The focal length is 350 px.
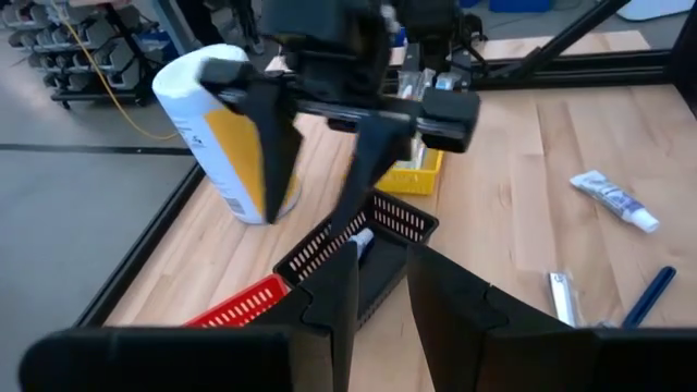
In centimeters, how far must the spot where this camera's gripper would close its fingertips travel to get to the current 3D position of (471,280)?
3.6

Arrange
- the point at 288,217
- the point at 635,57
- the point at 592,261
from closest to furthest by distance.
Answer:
the point at 592,261, the point at 288,217, the point at 635,57

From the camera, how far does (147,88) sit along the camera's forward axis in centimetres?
286.1

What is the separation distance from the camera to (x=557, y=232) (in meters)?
0.401

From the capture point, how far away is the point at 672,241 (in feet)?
1.211

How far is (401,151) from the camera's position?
0.785 ft

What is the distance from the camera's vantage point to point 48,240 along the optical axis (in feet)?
6.366

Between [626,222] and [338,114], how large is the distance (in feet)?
1.190

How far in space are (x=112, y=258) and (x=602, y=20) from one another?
207.3cm

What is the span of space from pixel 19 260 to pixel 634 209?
2582 mm

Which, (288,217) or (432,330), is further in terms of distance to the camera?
(288,217)

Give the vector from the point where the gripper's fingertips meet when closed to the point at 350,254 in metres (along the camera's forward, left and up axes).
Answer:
(-0.013, 0.010, 0.004)

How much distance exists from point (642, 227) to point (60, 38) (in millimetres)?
3418

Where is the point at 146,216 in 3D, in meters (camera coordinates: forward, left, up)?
(1.918, 1.121, -0.092)

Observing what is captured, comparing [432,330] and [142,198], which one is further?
[142,198]

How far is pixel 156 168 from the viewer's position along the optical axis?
221.1 cm

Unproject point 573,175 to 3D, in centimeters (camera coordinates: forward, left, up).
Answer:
(45.1, -28.6, 3.0)

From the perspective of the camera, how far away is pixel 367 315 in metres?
0.350

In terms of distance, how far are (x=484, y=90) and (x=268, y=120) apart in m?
0.498

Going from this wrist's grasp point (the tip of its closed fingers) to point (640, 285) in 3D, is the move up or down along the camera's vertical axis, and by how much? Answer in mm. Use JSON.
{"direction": "down", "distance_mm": 66}

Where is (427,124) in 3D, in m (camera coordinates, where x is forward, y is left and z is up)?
(0.212, -0.046, 0.045)

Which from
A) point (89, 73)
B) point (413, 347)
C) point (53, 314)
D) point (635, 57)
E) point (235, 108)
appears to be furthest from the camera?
point (89, 73)

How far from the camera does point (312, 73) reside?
22.2cm

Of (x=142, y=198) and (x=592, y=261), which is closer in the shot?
(x=592, y=261)

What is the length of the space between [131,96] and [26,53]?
2.698 feet

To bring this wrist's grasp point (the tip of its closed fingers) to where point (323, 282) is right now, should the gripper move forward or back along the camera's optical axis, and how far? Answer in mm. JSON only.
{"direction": "back", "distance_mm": 32}

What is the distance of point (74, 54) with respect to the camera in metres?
2.621
